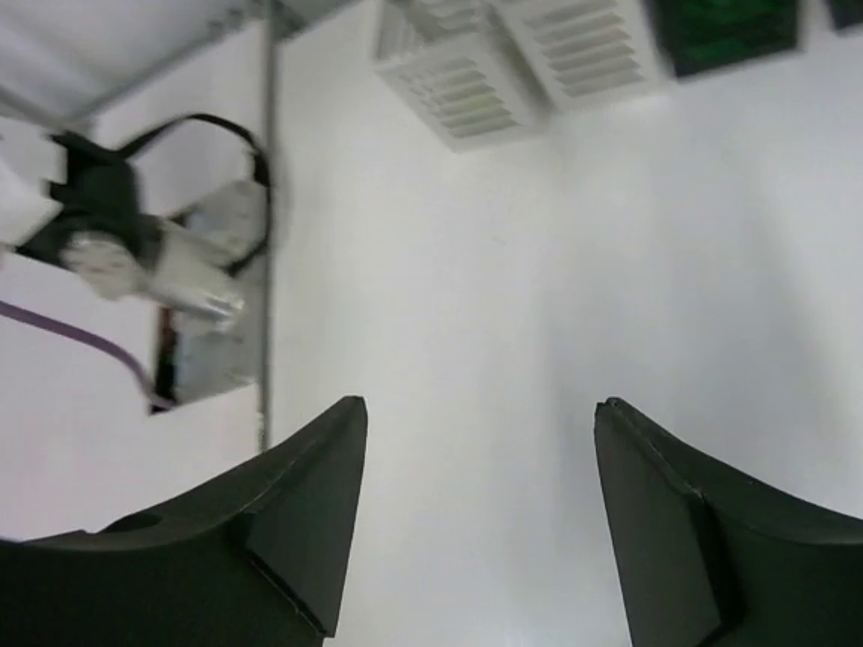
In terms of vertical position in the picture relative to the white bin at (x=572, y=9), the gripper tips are further down.
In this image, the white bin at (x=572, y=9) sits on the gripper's right.
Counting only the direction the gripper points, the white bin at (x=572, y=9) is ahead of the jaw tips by 10 inches.
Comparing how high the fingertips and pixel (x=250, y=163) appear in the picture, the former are lower.
